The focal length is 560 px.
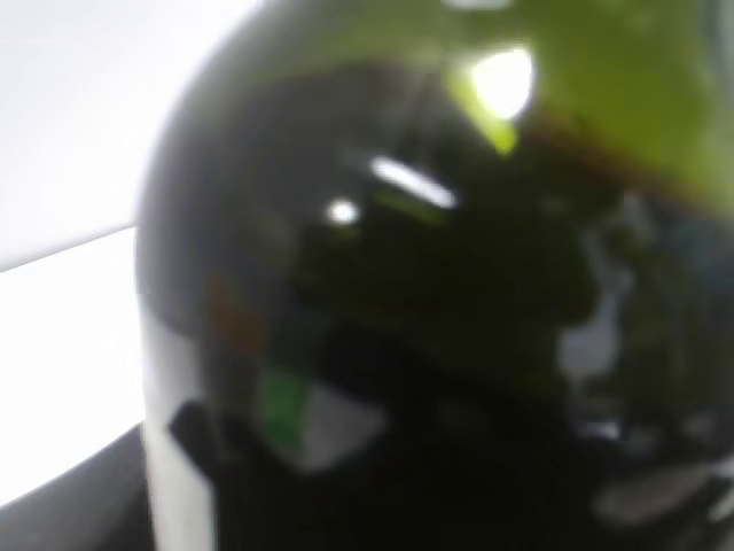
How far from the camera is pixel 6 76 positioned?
0.840ft

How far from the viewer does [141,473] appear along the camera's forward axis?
3.12 inches

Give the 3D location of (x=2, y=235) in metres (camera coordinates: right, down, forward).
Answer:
(-0.176, -0.010, 0.276)

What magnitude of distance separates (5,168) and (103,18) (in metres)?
0.086

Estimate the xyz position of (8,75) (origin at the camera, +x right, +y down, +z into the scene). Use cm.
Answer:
(-16.2, -8.2, 25.6)

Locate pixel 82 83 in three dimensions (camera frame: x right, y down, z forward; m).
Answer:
(-0.142, -0.087, 0.284)

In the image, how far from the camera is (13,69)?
257 millimetres

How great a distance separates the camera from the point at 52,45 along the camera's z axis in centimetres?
26.6

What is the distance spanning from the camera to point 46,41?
0.263 meters

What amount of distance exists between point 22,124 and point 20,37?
1.56 inches

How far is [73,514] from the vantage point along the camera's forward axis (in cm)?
6.7

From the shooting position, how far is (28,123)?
272 mm

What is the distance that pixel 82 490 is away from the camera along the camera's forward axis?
0.073 meters

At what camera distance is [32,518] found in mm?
67
